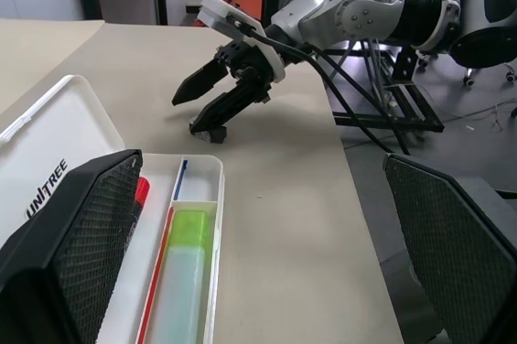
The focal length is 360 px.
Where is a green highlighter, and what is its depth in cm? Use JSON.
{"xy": [176, 313], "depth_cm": 20.7}
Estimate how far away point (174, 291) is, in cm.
21.6
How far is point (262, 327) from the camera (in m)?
0.211
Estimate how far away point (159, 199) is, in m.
0.292
